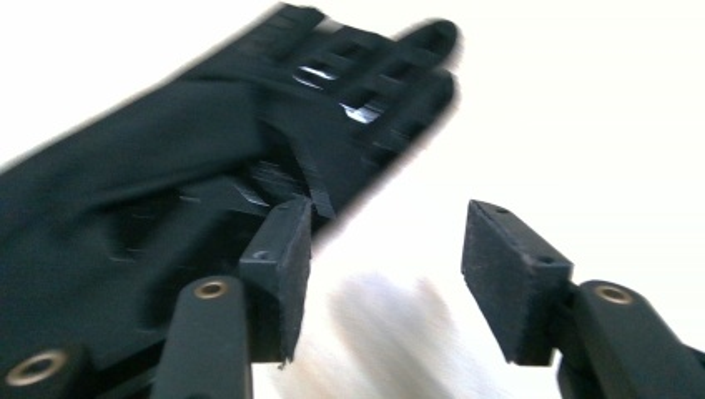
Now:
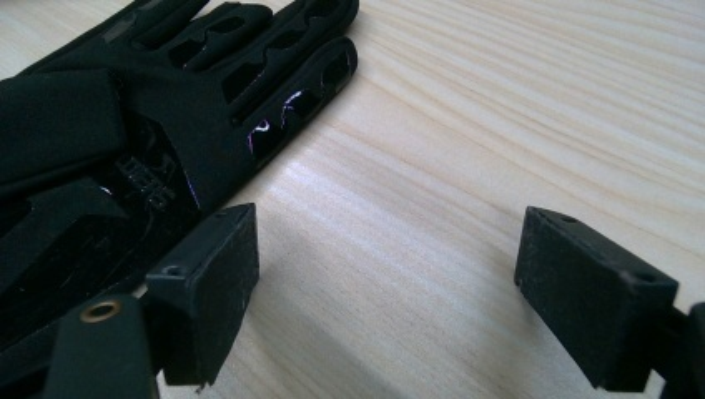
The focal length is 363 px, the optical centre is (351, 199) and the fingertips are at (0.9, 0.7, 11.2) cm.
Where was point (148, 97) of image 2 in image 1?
[280, 110]
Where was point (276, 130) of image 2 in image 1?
[384, 150]
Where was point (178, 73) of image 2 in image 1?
[304, 91]
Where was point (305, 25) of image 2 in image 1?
[412, 56]
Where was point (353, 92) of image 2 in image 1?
[445, 119]
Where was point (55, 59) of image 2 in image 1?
[203, 68]
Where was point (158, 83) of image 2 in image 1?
[288, 99]
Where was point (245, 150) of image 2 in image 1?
[358, 167]
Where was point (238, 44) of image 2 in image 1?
[354, 68]
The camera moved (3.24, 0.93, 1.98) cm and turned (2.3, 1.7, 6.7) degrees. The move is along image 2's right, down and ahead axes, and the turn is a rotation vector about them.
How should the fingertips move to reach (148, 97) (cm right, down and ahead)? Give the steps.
In image 1: (280, 110)
Lens distortion: small
With the camera's turn undone = (280, 110) rotated by (-2.3, -1.7, -6.7) degrees = (260, 134)
Parallax in x = 260 - 148 = 112 px
Pixels from centre = 260 - 351 = -91 px
Depth = (focal length * move right - pixels from centre * move ahead) / parallax = (363 * 3.24 - (-91) * 1.98) / 112 = (1176.12 - (-180.18)) / 112 = 1356.3 / 112 = 12.1 cm
Right of the camera = (x - centre x) * depth / focal length = (148 - 351) * 12.1 / 363 = -6.8 cm
Down from the camera = (y - centre y) * depth / focal length = (97 - 199) * 12.1 / 363 = -3.4 cm
Offset = (right, down, depth) - fingertips = (-6.8, -3.4, 12.1) - (0.9, 0.7, 11.2) = (-7.7, -4.1, 0.9) cm
Between the fingers? no
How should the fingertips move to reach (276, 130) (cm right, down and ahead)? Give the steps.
In image 1: (384, 150)
Lens distortion: small
With the camera's turn undone = (384, 150) rotated by (-2.3, -1.7, -6.7) degrees = (368, 162)
Parallax in x = 368 - 276 = 92 px
Pixels from centre = 368 - 351 = 17 px
Depth = (focal length * move right - pixels from centre * move ahead) / parallax = (363 * 3.24 - 17 * 1.98) / 92 = (1176.12 - 33.66) / 92 = 1142.46 / 92 = 12.4 cm
Right of the camera = (x - centre x) * depth / focal length = (276 - 351) * 12.4 / 363 = -2.6 cm
Down from the camera = (y - centre y) * depth / focal length = (130 - 199) * 12.4 / 363 = -2.4 cm
Offset = (right, down, depth) - fingertips = (-2.6, -2.4, 12.4) - (0.9, 0.7, 11.2) = (-3.5, -3.1, 1.2) cm
Between the fingers? no
